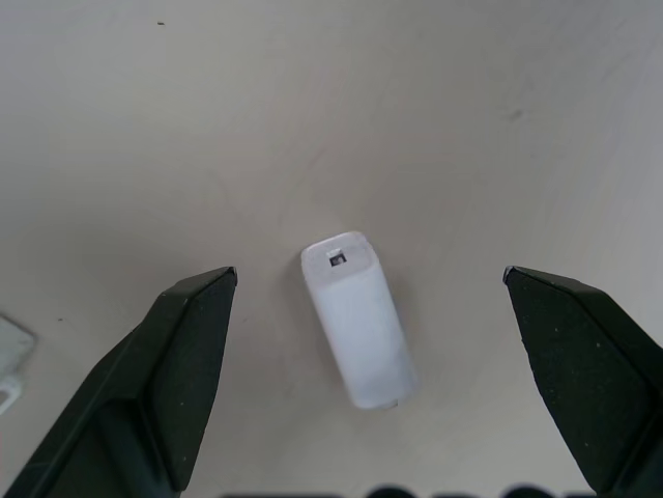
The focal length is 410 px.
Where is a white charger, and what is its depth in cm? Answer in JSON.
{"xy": [358, 316], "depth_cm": 11.7}
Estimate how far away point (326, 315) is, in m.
0.12
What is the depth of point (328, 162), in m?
0.13
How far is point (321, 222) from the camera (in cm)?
13.6
